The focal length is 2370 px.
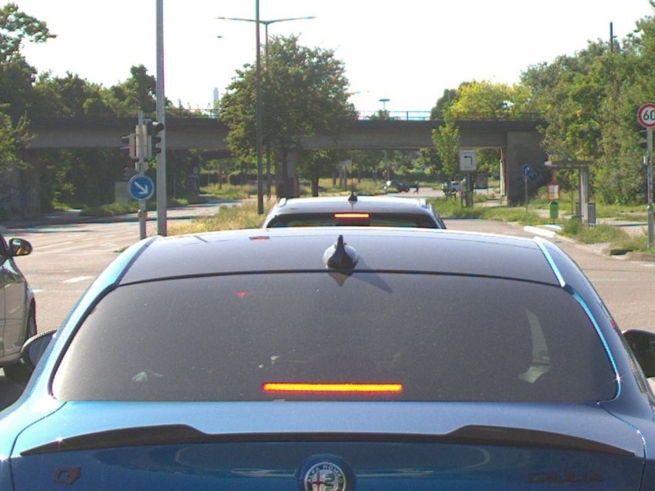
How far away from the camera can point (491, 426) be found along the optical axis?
4.88m

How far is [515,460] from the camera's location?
4601 mm

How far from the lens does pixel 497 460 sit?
461 cm

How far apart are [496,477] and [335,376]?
369mm

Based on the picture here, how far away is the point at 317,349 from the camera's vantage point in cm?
458

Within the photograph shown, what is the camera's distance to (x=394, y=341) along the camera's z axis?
4.70 m

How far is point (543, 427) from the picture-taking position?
4900mm

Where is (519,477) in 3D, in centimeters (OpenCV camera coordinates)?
(37, 45, 459)

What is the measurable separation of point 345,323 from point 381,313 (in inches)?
4.1

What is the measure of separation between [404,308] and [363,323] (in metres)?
0.26

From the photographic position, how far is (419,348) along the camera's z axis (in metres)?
4.92

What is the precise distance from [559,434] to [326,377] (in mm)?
510

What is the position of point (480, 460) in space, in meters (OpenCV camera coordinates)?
(0.29, 0.41, 4.56)

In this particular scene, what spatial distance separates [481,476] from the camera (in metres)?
4.55

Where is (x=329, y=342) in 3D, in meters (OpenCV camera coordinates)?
(0.01, 0.20, 4.84)

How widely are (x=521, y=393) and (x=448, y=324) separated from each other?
254mm

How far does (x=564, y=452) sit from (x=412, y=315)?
0.65 metres

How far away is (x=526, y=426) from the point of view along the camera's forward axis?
4885 mm
